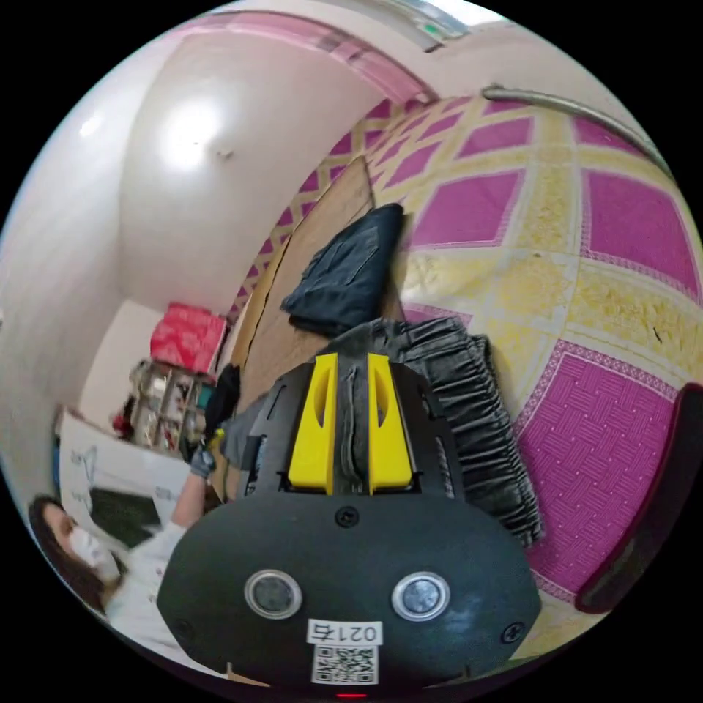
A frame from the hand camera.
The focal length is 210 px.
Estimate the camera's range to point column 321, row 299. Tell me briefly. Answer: Close to 0.41 m.
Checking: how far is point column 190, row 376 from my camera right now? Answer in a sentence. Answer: It's 2.58 m away.
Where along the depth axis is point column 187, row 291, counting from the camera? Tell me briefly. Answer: Estimated at 2.30 m.
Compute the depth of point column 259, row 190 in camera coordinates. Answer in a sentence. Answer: Its depth is about 1.36 m.
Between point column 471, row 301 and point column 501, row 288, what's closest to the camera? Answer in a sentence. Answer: Point column 501, row 288 is in front.
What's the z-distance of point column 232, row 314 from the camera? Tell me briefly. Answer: 2.83 m, roughly.
